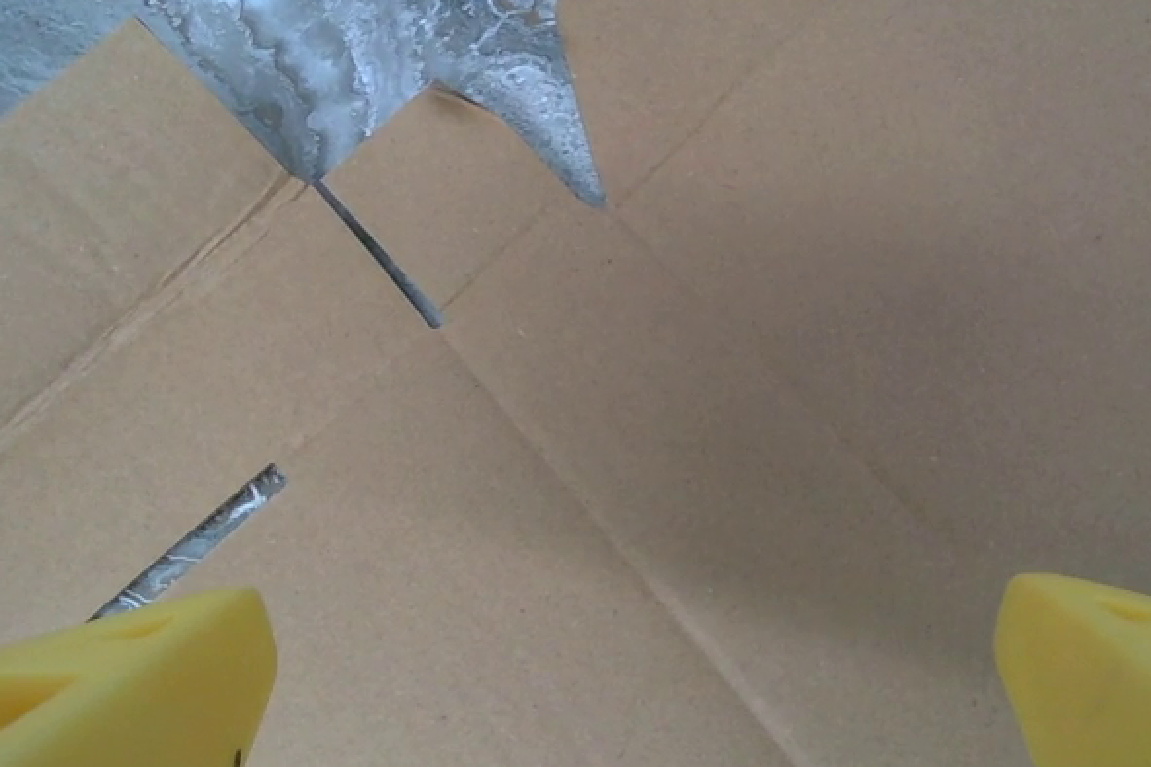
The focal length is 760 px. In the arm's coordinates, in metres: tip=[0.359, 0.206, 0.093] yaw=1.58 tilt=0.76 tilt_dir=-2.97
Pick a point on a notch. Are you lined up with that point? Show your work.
Notch: at (556, 109)
Where the gripper would land if lowered straight down: (686, 597)
Gap right in the picture: about -0.028 m
Gap up in the picture: about 0.121 m
Picture right, in the arm's axes = (cos(yaw), sin(yaw)) = (cos(1.58), sin(1.58)) = (-0.009, 1.000)
Picture up, in the arm's axes = (-sin(yaw), cos(yaw)) = (-1.000, -0.009)
Move = gap right * picture right + gap up * picture up = -0.028 * (-0.009, 1.000) + 0.121 * (-1.000, -0.009) = (-0.121, -0.029) m
Goal = tip + move = (0.359, 0.206) + (-0.121, -0.029) = (0.238, 0.177) m
Distance to move = sqrt((-0.121)^2 + (-0.029)^2) = 0.124 m
Lined up (within 0.02 m)? 0.124 >= 0.02, so no
